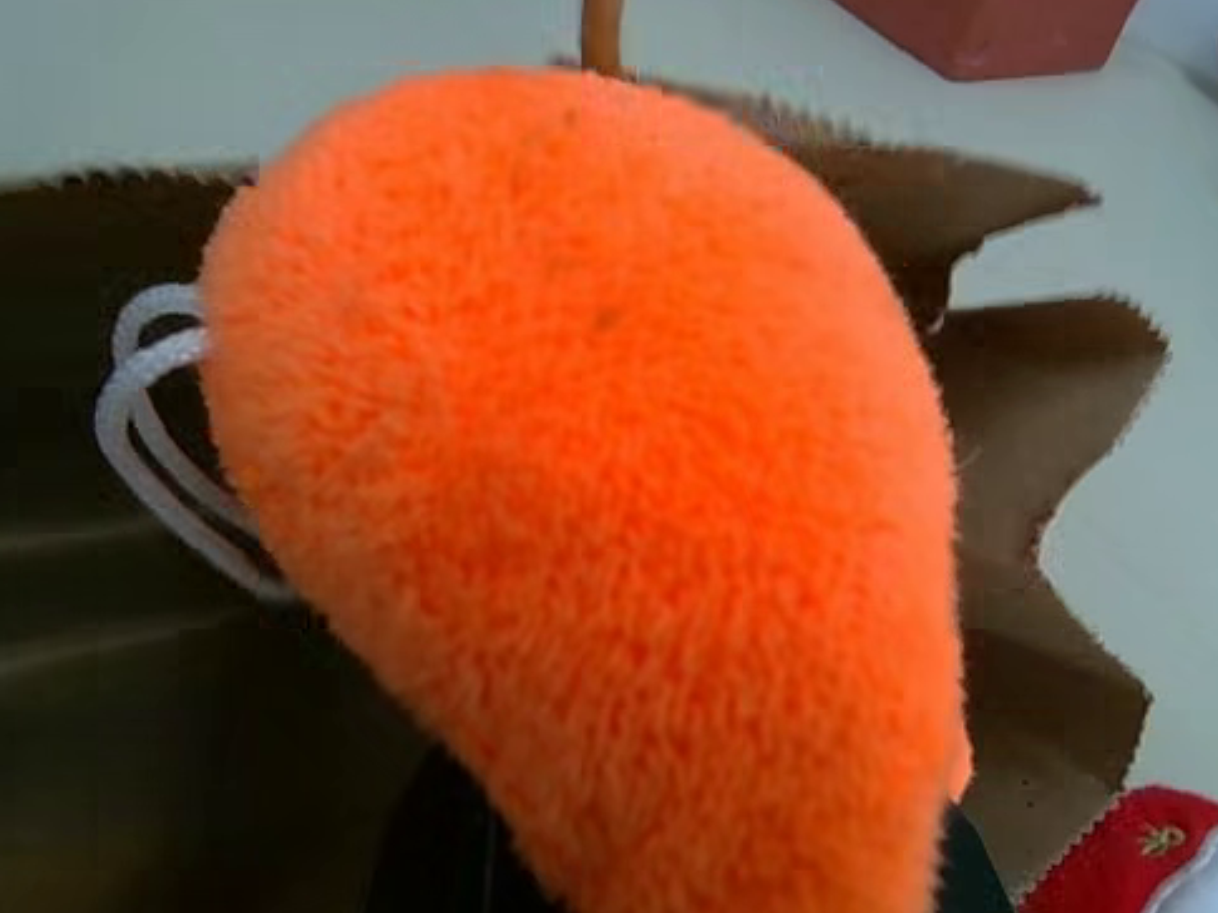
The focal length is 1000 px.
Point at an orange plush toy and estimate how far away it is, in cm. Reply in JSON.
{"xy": [572, 401], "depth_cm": 5.8}
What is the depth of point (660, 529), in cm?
5.6
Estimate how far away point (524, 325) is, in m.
0.06
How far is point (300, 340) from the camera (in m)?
0.06
